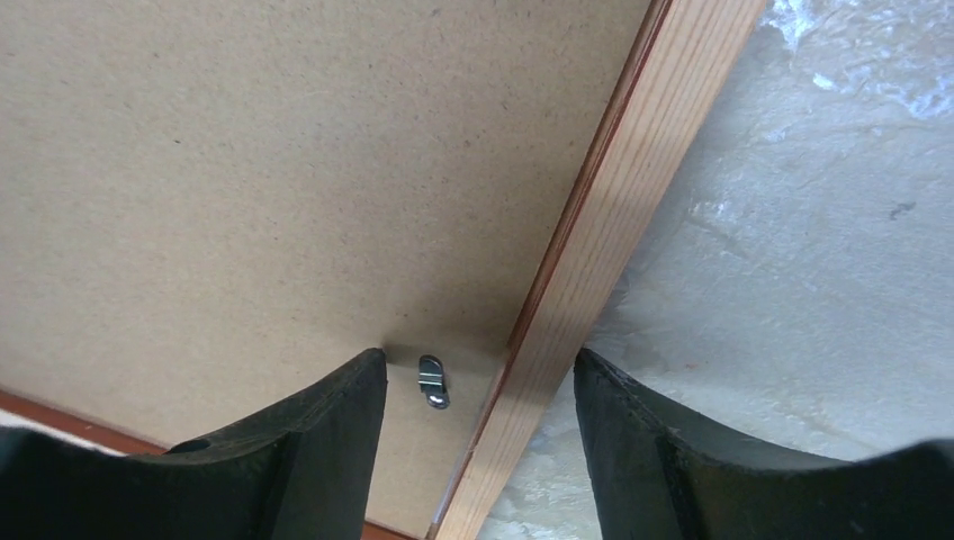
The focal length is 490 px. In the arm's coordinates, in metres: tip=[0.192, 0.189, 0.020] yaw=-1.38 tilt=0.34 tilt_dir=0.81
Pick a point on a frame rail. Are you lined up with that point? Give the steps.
Frame rail: at (630, 203)
Spot straight below the gripper: (484, 348)
Offset right in the image: about 0.035 m
Offset up in the image: about 0.055 m
Image right, in the arm's axes = (cos(yaw), sin(yaw)) = (cos(-1.38), sin(-1.38)) = (0.190, -0.982)
Image up, in the arm's axes = (-sin(yaw), cos(yaw)) = (0.982, 0.190)
Move = offset right * image right + offset up * image up = 0.035 * (0.190, -0.982) + 0.055 * (0.982, 0.190) = (0.061, -0.024) m
New position = tip + move = (0.192, 0.189) + (0.061, -0.024) = (0.253, 0.165) m
Length of the move = sqrt(0.061^2 + (-0.024)^2) = 0.066 m
Lined up (within 0.02 m)? 0.066 >= 0.02, so no
